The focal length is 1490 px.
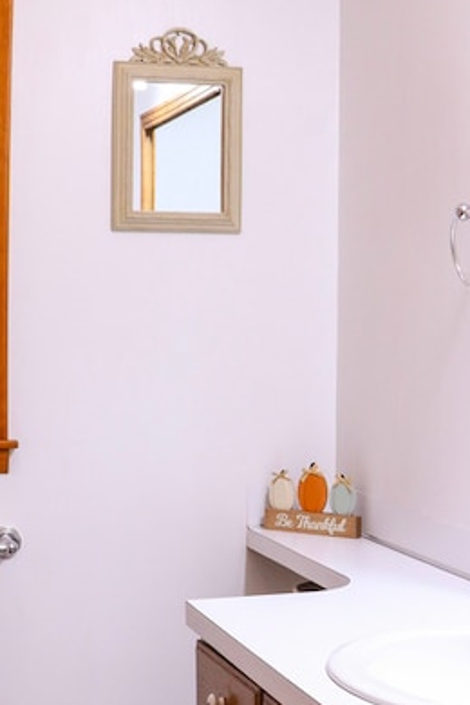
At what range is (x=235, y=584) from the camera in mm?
3529

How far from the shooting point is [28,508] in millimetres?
3388

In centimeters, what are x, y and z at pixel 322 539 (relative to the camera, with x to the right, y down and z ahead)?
(20, 42, 334)

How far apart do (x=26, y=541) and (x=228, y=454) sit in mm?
512

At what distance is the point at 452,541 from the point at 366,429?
20.9 inches

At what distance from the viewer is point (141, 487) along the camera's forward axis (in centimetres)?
346

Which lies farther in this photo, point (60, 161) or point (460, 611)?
point (60, 161)

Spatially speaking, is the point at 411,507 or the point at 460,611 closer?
the point at 460,611

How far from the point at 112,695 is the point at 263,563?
465 mm

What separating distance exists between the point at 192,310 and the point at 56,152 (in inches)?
18.6

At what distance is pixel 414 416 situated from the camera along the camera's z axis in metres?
3.13

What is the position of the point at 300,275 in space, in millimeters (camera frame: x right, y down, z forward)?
(158, -183, 3560)

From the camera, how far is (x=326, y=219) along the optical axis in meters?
3.57

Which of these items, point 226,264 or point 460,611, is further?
point 226,264

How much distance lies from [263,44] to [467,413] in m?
1.12

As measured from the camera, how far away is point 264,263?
11.6 ft

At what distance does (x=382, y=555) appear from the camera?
10.1 feet

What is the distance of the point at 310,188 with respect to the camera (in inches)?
140

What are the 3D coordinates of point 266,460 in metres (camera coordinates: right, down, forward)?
(0.08, 0.26, 3.55)

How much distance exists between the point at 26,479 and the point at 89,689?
20.2 inches

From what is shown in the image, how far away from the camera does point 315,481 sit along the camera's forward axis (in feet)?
11.3
